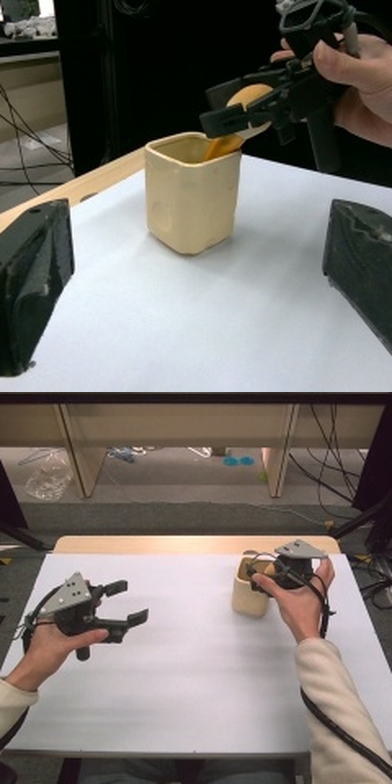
distance from camera to the spot at (331, 43) (cm) ... 29.5
distance the spot at (198, 121) to the cup seen at (190, 196) (cm) ... 97.9
the spot at (244, 369) distance from the spot at (293, 315) (cm) ... 7.6
the cup seen at (190, 196) camera depth (cm) ... 34.3
the spot at (334, 116) to the spot at (5, 159) straight line (cm) ... 228.0
